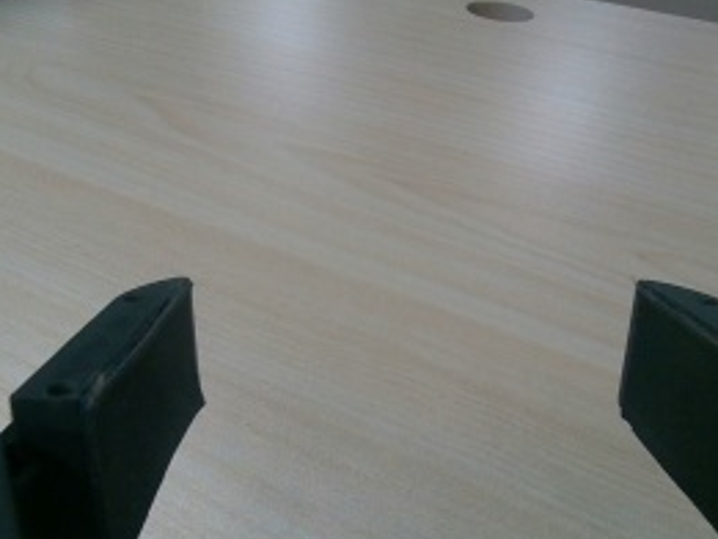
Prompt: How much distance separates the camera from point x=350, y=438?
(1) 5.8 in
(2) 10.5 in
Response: 1

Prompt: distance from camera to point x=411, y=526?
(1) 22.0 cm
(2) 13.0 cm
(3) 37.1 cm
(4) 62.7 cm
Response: 2

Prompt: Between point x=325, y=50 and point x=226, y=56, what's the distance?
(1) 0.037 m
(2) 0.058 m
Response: 2

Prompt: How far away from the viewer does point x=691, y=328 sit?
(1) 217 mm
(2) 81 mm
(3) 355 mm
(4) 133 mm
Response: 2

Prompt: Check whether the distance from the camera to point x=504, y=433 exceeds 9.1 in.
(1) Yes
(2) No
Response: 2

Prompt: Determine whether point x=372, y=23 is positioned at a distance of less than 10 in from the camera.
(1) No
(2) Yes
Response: 1

